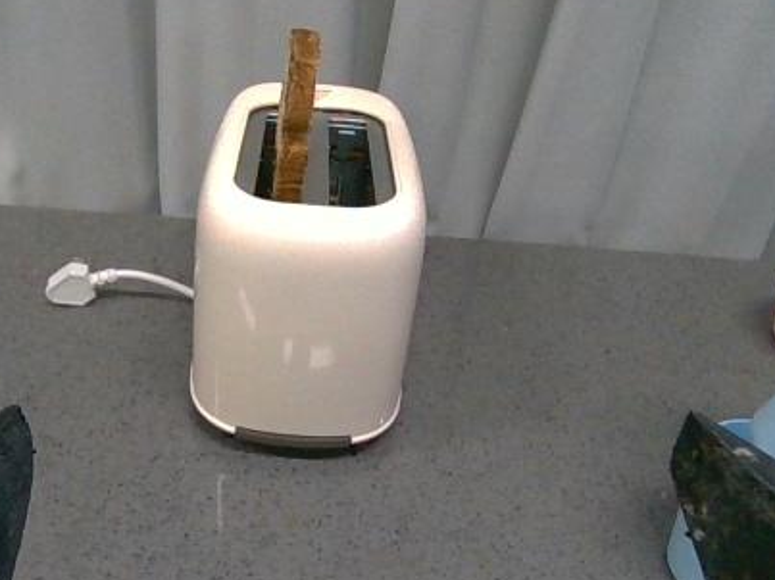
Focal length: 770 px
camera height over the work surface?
34.5cm
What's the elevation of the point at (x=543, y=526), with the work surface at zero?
0.0cm
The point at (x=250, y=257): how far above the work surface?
14.0cm
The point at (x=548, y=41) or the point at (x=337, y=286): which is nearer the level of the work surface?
the point at (x=337, y=286)
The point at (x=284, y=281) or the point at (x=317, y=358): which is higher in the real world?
the point at (x=284, y=281)
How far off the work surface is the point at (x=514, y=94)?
14.3cm
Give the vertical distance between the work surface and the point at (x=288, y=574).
0.0cm
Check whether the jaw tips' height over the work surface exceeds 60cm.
nope
